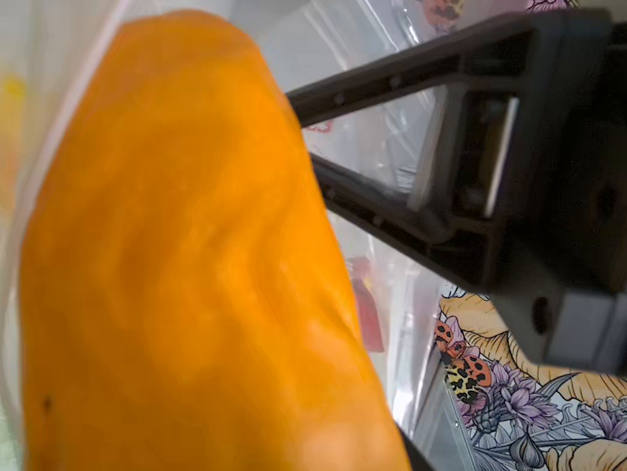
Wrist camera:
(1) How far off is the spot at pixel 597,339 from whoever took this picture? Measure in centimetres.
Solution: 9.8 cm.
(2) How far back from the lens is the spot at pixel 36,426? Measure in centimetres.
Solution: 6.3 cm.
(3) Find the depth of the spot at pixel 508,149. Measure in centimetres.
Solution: 10.9 cm.
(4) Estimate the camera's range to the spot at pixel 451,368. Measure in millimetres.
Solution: 788 mm.
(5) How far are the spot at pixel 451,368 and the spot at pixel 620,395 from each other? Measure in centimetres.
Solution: 22.3 cm.
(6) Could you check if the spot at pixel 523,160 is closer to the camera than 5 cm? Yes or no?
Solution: No.
